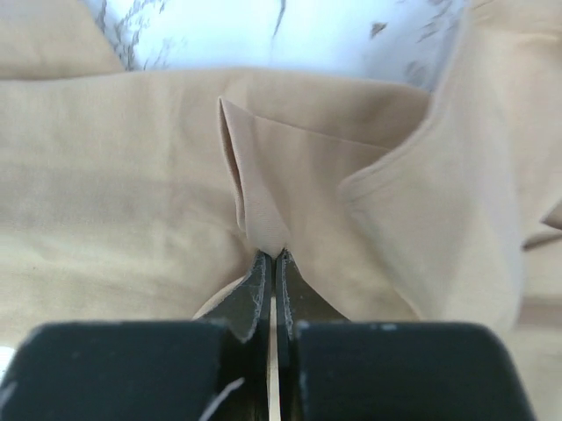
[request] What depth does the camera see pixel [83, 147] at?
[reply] 6.0 in
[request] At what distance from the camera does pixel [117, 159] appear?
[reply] 6.2 in
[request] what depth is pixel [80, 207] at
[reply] 6.0 in
